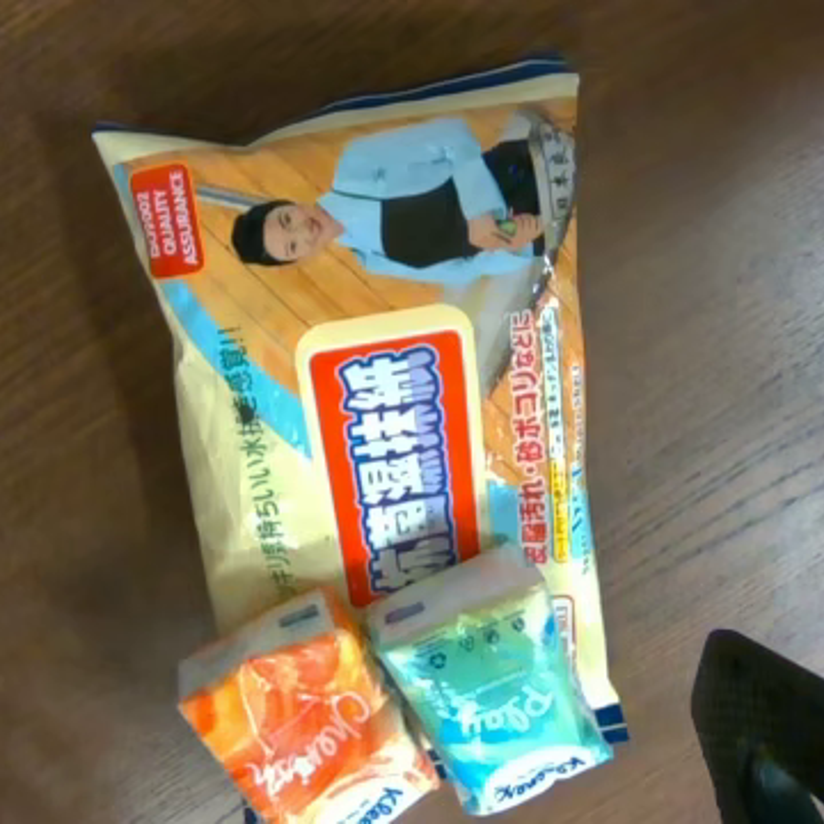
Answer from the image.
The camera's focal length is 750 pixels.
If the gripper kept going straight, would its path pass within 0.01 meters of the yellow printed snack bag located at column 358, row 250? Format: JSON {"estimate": false}
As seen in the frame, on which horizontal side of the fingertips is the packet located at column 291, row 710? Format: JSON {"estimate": "left"}
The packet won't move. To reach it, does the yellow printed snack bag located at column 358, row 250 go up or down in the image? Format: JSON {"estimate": "down"}
